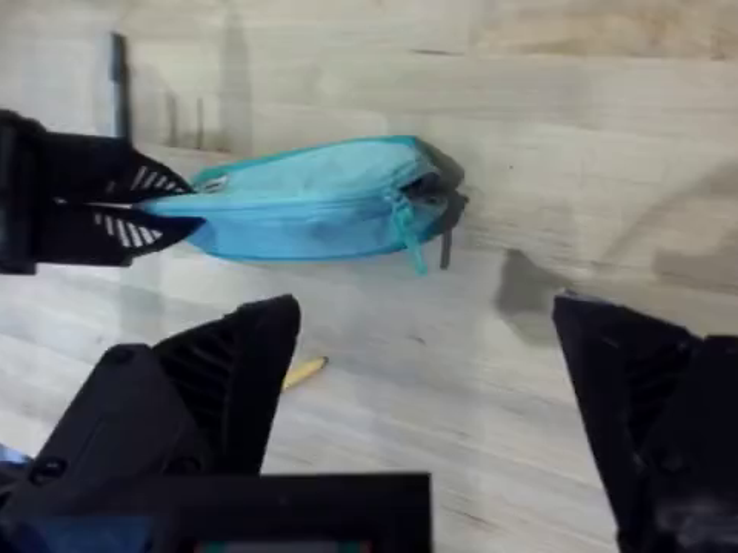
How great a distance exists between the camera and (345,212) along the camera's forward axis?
34.6cm

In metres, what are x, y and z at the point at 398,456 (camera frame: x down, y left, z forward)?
(0.142, -0.024, 0.443)

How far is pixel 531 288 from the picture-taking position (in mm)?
379

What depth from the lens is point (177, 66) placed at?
51.5cm

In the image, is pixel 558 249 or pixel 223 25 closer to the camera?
pixel 558 249

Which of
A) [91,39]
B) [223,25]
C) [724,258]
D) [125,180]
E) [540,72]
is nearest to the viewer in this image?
[724,258]

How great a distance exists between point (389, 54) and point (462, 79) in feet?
0.202

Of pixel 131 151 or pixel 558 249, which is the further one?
pixel 131 151

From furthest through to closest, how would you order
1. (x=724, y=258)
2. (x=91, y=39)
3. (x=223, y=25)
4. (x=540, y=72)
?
(x=91, y=39), (x=223, y=25), (x=540, y=72), (x=724, y=258)

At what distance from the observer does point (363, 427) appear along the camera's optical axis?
0.455m

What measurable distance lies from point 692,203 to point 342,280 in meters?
0.256

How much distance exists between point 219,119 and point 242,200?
15.4 centimetres

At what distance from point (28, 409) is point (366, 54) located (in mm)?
545

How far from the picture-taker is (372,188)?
0.338 meters

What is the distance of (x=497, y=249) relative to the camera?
388 mm

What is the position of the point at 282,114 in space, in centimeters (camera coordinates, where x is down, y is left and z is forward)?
(-13.2, 7.0, 46.5)

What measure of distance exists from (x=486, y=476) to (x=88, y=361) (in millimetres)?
427

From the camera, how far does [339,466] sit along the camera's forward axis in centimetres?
47.1

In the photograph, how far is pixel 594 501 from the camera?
37.3 cm

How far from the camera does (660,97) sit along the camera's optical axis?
1.081 ft

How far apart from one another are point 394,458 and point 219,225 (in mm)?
224

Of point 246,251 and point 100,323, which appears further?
point 100,323

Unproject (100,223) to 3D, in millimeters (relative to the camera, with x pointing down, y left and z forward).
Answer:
(-36, 178, 395)
